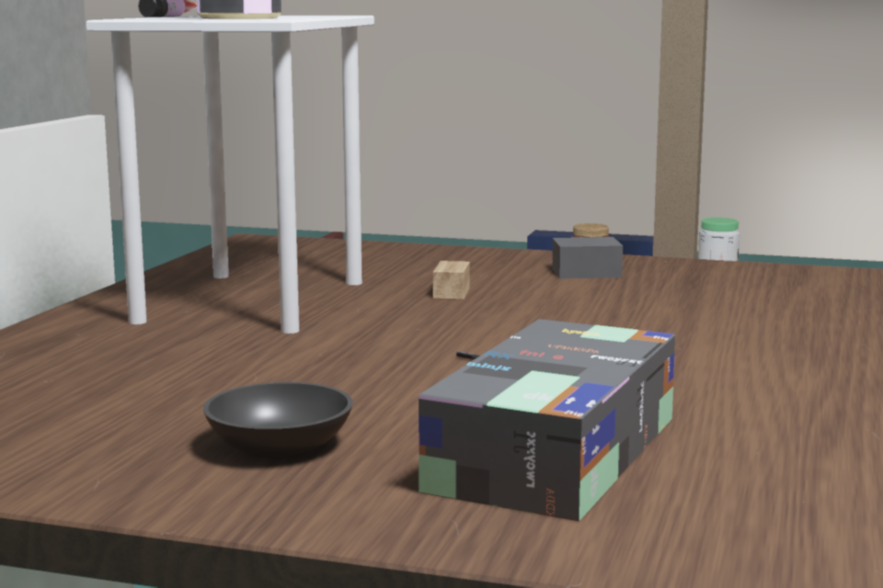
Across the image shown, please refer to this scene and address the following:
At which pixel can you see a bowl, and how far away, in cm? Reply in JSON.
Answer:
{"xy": [278, 412], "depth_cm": 77.7}

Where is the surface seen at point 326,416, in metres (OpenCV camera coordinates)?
(-0.070, 0.074, 0.767)

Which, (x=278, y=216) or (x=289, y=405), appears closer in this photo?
(x=289, y=405)

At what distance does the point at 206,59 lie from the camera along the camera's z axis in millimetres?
1147

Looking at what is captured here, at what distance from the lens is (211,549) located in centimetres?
62.0

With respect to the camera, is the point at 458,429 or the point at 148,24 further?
the point at 148,24

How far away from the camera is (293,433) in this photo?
2.314 ft

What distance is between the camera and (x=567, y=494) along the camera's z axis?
640 mm

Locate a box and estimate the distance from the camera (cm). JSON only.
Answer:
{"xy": [546, 417], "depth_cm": 63.6}

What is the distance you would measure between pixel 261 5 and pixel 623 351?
428 millimetres

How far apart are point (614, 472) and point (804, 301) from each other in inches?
18.53

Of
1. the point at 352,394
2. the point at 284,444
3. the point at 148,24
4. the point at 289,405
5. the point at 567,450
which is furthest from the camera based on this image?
the point at 148,24

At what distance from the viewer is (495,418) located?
64.9 centimetres

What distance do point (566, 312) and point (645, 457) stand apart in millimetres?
340

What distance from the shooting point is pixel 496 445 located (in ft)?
2.138

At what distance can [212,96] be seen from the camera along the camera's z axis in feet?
3.787

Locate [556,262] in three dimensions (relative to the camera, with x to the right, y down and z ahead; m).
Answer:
(0.109, -0.030, 1.206)

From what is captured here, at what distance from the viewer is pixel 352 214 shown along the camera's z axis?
3.770 ft

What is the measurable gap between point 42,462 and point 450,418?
0.243 metres
